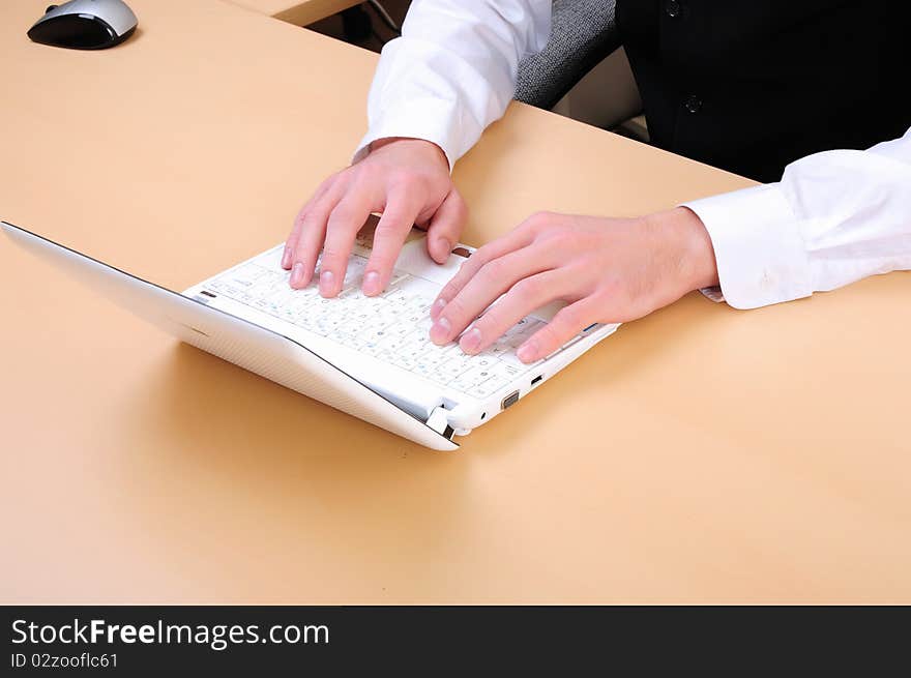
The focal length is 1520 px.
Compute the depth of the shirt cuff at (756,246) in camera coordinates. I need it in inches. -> About 40.1 inches.
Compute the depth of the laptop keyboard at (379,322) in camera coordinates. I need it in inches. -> About 38.2 inches.
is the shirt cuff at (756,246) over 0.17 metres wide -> Nope.
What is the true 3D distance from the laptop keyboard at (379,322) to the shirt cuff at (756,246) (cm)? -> About 26.0 centimetres.
